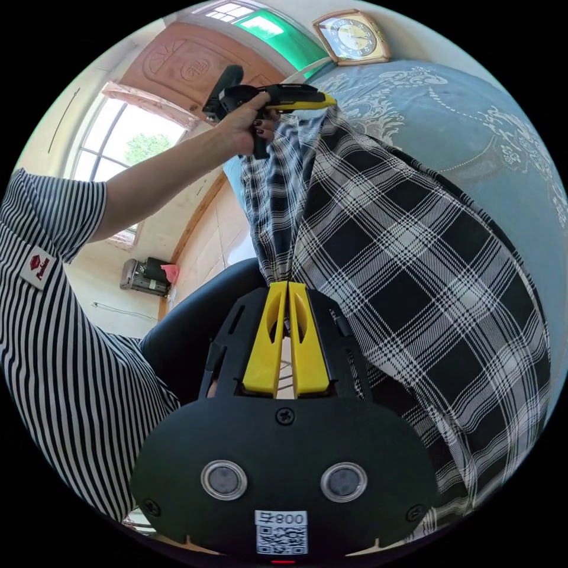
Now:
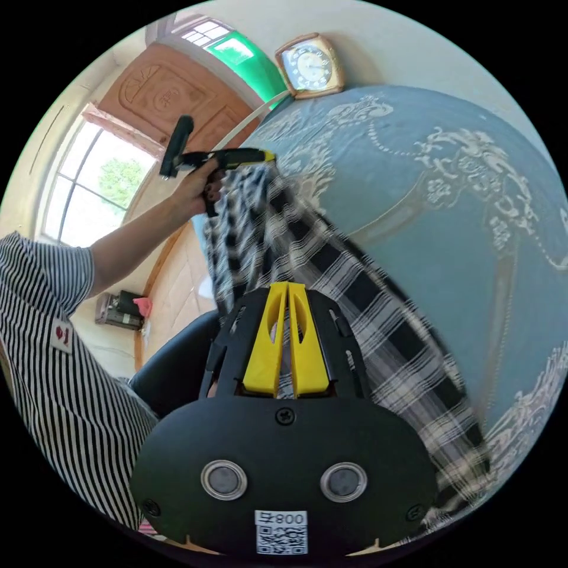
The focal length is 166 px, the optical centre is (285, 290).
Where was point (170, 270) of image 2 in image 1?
[199, 237]
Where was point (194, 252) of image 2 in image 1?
[226, 217]
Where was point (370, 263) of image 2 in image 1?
[470, 203]
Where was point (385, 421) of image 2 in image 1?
on the gripper
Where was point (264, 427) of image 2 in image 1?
on the gripper
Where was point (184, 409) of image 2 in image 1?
on the gripper
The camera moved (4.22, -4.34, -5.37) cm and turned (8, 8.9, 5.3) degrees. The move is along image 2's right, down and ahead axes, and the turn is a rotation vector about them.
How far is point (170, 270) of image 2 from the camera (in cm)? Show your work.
Same point in image 1: (199, 237)
Lens distortion: too large to triangulate
Estimated depth ≈ 192.6 cm
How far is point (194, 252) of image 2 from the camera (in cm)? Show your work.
Same point in image 1: (226, 217)
Lens distortion: too large to triangulate
Estimated depth ≈ 156.6 cm
